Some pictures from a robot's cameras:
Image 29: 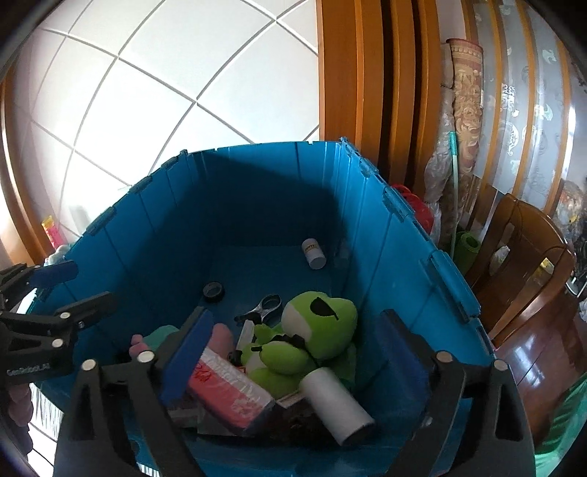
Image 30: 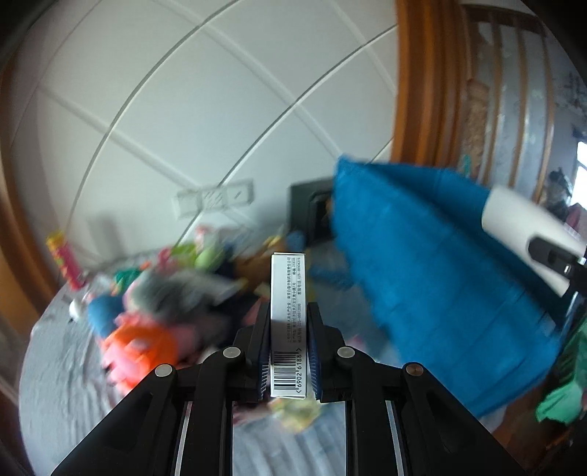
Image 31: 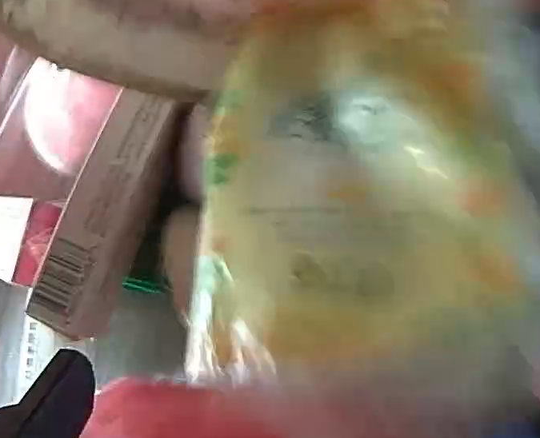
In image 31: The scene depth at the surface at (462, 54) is 89 mm.
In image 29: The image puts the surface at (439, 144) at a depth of 748 mm.
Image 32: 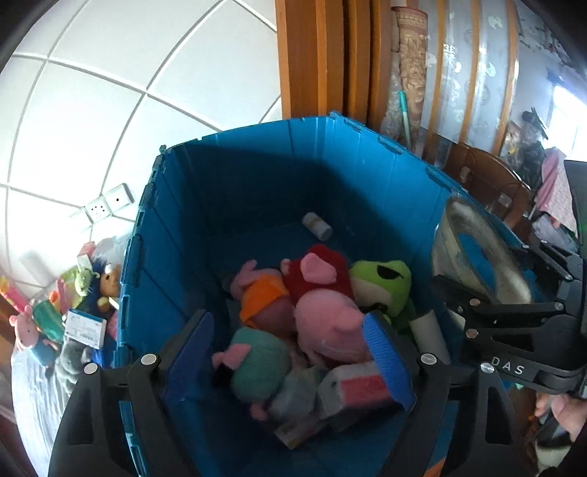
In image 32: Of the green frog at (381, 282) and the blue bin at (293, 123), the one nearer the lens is the green frog.
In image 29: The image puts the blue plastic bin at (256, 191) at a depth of 558 mm.
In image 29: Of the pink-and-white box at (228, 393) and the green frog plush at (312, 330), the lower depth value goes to the pink-and-white box.
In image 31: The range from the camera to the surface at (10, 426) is 76 mm.
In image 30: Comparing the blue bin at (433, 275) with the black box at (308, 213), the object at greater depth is the black box.
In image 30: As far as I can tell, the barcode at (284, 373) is 94 mm from the camera.
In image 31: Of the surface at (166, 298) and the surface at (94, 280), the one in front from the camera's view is the surface at (94, 280).
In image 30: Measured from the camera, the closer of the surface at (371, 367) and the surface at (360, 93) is the surface at (371, 367).
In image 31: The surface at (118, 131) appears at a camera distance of 139 mm.
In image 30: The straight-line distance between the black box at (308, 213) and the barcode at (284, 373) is 591 mm.
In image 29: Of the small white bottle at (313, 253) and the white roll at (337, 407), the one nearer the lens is the white roll.
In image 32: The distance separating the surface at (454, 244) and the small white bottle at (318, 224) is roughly 466 mm.
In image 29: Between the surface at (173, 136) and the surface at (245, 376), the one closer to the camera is the surface at (245, 376).
